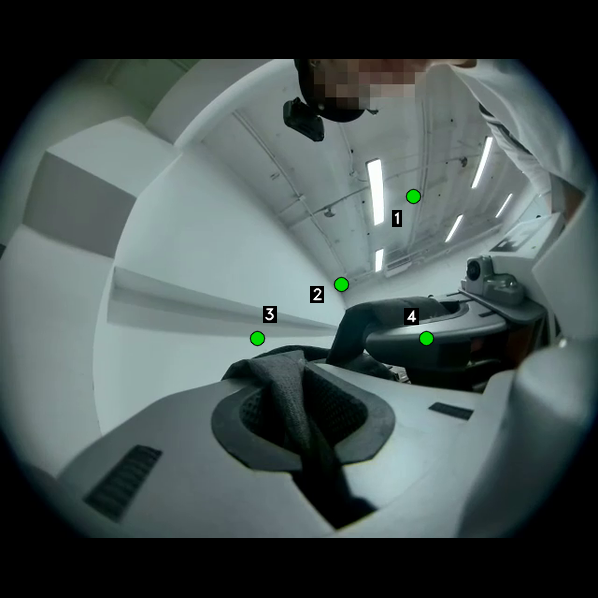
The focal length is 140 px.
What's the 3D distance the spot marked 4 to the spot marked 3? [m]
1.02 meters
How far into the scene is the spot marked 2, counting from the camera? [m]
4.38 meters
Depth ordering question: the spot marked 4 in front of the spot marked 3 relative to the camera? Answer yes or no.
yes
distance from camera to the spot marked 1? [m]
2.23 meters
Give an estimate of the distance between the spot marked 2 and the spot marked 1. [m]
3.06 meters
